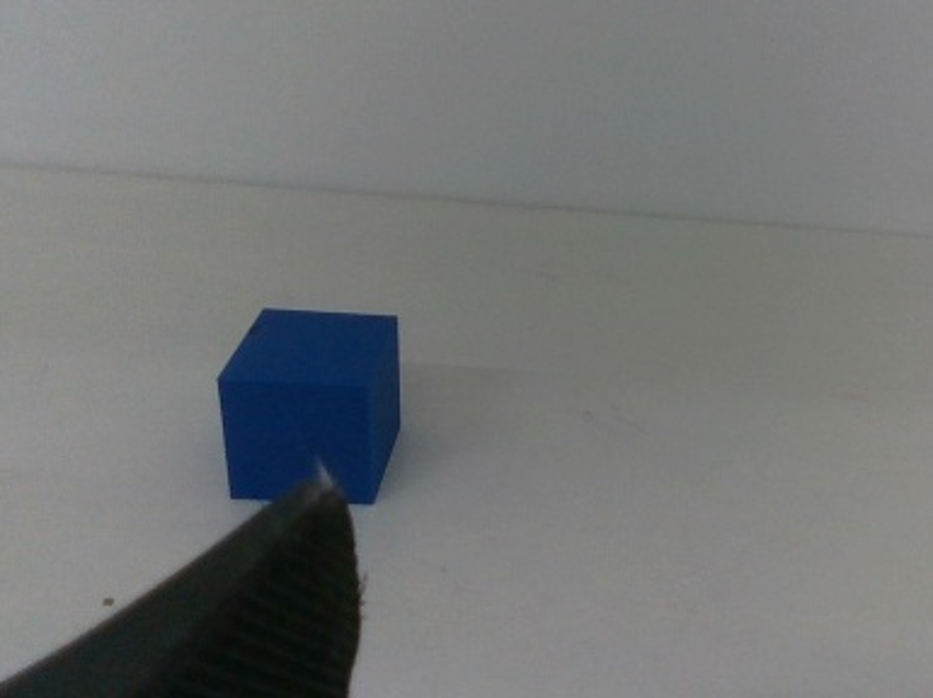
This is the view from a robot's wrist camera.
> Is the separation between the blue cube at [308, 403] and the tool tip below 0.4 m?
Yep
